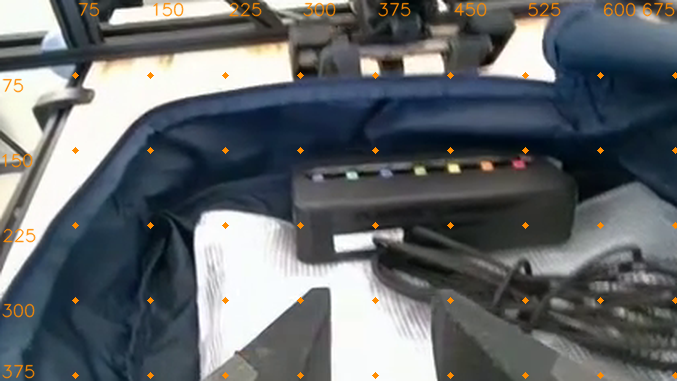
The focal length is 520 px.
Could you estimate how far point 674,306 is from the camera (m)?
Close to 0.239 metres.
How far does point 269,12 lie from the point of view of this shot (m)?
It's 0.647 metres away.
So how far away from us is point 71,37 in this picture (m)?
Looks like 0.622 metres.
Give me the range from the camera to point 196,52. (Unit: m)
The depth is 0.651 metres.
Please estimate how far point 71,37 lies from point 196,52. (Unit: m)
0.144 metres or so.
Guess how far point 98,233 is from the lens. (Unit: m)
Roughly 0.299 metres.
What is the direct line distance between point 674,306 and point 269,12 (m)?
roughly 0.544 metres
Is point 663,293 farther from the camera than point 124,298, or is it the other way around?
Point 124,298 is further.
